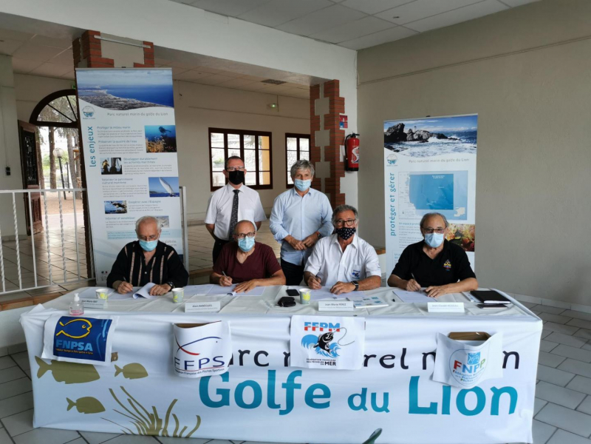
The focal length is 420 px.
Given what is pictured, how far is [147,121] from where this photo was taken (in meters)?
3.58

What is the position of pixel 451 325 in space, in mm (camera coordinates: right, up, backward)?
(744, -491, -1977)

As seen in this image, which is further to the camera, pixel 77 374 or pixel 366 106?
pixel 366 106

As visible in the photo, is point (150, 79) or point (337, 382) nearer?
point (337, 382)

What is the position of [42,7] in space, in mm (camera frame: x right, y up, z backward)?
(-2099, 1781, -3443)

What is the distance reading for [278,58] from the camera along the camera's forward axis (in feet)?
16.9

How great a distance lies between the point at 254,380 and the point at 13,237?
21.9 ft

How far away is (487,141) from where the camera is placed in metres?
4.73

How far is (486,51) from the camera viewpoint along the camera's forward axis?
466 centimetres

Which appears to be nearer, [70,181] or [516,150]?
[516,150]

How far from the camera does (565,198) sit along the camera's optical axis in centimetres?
420

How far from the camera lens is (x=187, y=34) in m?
4.35

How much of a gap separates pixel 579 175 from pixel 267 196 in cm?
760

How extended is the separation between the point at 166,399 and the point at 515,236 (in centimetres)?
402

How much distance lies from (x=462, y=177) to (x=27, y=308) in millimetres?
3837

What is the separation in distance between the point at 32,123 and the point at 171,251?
7031mm

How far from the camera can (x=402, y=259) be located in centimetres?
278

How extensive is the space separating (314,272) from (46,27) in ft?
10.4

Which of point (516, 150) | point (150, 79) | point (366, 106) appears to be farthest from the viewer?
point (366, 106)

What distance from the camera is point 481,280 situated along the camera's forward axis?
4910 mm

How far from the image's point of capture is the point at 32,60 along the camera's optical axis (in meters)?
6.85

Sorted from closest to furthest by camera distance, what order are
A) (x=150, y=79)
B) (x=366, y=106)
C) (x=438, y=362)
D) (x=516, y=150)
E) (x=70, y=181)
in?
(x=438, y=362), (x=150, y=79), (x=516, y=150), (x=366, y=106), (x=70, y=181)

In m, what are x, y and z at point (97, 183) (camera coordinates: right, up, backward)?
(-1.69, 0.33, -3.55)
